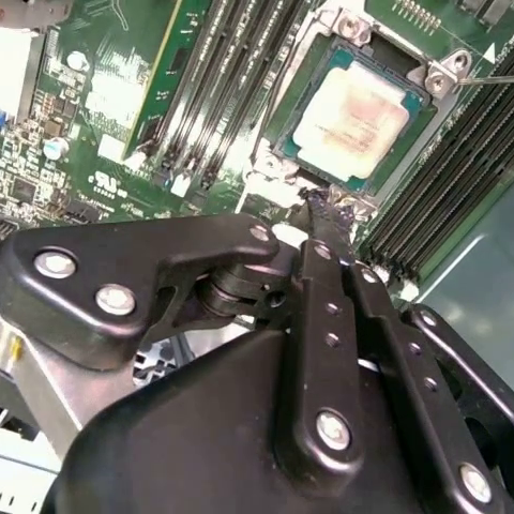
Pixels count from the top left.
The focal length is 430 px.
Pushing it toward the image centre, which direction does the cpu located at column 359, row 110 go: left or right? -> left
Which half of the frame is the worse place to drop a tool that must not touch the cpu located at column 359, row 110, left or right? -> right
